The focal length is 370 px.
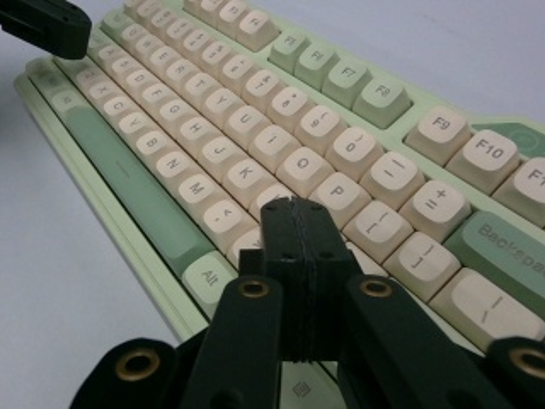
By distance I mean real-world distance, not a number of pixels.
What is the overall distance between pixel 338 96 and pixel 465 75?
89 millimetres

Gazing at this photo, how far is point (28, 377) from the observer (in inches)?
5.79

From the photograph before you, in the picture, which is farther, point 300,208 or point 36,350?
point 36,350

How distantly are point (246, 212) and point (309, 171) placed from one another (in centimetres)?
2.9

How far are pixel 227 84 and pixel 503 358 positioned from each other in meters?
0.164

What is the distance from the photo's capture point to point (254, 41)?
19.6 centimetres

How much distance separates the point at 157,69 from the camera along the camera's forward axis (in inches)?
7.97

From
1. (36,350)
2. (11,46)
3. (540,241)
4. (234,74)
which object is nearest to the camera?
(540,241)

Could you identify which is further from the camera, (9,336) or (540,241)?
(9,336)

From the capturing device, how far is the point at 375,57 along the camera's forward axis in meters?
0.225

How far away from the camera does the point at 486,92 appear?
19.8 centimetres

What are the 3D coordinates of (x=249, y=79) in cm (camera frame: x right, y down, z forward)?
(-1.1, -6.0, 17.8)

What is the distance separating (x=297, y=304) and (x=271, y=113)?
0.361 feet

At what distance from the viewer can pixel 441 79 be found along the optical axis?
20.7 cm

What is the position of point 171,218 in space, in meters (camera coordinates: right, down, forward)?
(-0.041, 0.006, 0.148)

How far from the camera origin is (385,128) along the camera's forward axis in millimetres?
156

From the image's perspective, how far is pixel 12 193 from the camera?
206 millimetres
